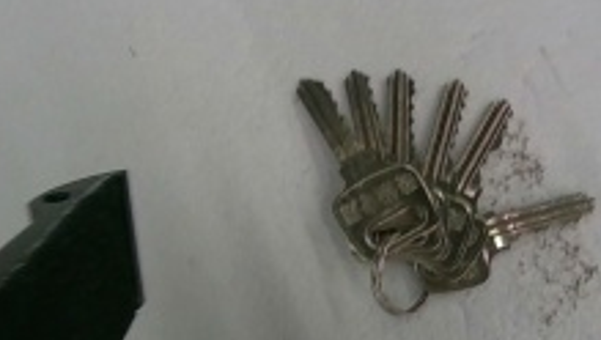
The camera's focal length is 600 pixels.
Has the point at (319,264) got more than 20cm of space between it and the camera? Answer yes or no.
no
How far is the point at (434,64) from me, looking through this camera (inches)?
6.5in
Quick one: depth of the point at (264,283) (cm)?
14.9cm
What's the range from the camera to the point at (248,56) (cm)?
16.3cm
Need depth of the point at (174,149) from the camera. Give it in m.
0.156m
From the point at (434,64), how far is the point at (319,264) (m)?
0.064m
